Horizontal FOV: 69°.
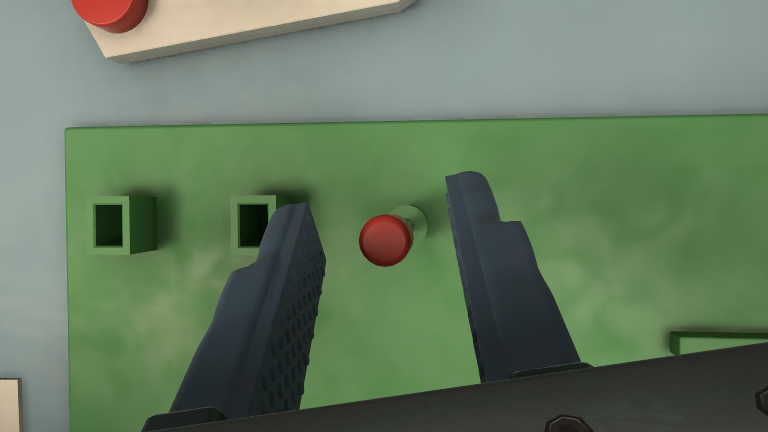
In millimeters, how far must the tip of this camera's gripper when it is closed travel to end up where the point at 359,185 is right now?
120

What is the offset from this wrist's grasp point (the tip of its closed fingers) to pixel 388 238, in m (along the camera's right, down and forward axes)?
(0.001, 0.005, -0.007)

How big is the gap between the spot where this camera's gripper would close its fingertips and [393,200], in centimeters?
11.7

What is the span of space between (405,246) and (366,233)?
0.036ft

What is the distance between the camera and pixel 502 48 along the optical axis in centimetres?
27.0

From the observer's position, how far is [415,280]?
270 millimetres

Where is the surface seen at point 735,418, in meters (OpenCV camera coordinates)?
(0.034, 0.020, 0.054)

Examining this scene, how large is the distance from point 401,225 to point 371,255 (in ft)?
0.037

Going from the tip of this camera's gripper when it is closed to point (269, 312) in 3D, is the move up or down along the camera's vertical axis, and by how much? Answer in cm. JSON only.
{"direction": "down", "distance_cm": 1.8}

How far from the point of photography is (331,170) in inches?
10.73

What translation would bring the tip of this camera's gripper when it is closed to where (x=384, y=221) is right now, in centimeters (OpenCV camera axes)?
(0.0, 0.0, -0.7)

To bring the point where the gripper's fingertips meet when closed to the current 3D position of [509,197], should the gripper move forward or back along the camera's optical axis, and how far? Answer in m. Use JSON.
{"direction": "forward", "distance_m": 0.111}

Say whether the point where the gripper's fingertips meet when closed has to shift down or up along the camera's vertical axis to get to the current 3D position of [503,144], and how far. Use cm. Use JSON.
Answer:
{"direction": "up", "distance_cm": 3.5}

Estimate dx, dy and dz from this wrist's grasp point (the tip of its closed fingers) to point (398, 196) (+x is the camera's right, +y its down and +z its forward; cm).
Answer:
(0.7, -1.1, 11.7)

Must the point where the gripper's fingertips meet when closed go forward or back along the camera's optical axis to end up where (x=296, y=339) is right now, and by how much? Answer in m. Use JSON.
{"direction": "back", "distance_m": 0.035}

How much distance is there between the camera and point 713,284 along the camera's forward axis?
25.5cm

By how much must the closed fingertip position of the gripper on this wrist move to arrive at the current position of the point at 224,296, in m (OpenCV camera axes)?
(-0.033, 0.016, -0.037)

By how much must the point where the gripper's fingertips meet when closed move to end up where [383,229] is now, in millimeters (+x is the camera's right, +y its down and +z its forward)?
(0, 3, -7)

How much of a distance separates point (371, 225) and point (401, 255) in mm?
11

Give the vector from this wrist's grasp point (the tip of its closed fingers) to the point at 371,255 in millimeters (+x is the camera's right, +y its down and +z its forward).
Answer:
(-3, 9, -6)
